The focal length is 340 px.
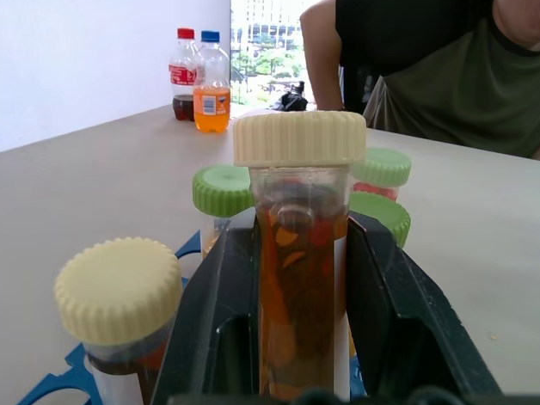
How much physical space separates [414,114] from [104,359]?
0.866 meters

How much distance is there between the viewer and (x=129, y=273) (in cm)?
11.6

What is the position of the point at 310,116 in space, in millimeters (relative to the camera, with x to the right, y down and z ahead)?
(9, -19, 75)

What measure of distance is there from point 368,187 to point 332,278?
0.159 meters

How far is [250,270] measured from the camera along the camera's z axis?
0.221 feet

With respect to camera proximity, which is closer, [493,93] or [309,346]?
[309,346]

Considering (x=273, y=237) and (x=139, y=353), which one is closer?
(x=273, y=237)

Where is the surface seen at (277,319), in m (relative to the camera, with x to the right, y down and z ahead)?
(0.002, 0.030, 0.088)

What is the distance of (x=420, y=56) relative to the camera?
762 mm

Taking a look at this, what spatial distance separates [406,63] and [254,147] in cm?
82.9

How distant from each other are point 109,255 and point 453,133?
879 mm

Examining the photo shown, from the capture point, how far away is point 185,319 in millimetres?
61

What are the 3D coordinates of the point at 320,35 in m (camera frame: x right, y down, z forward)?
(0.118, -0.392, 0.790)

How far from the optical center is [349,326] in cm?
9.0

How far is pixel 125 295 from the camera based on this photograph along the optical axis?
0.353 feet

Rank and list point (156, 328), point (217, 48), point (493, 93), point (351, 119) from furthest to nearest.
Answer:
point (493, 93), point (217, 48), point (156, 328), point (351, 119)

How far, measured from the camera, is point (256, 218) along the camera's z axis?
8.6 cm

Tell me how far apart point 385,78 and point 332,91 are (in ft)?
0.436

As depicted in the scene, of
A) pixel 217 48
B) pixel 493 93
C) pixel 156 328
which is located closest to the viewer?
pixel 156 328

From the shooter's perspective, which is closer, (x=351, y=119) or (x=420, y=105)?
(x=351, y=119)

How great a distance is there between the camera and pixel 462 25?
2.343ft

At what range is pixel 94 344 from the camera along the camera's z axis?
4.23 inches
